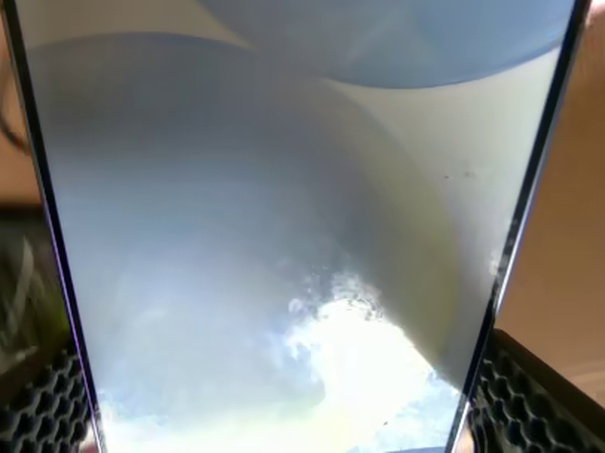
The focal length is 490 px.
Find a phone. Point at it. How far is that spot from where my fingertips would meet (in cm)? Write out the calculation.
Where the fingertips would meet: at (259, 357), depth ~ 9.5 cm
Phone: at (290, 73), depth ~ 6.4 cm
Forward = object depth - fingertip depth = 6.4 - 9.5 = -3.1 cm
Right of the fingertips ~ 0.4 cm
Down from the fingertips ~ -4.9 cm
Total distance = sqrt(forward**2 + right**2 + down**2) = sqrt((-3.1)**2 + 0.4**2 + (-4.9)**2) = 5.8 cm
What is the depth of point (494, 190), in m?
0.071
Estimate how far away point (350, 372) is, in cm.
8.8
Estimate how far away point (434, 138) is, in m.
0.068
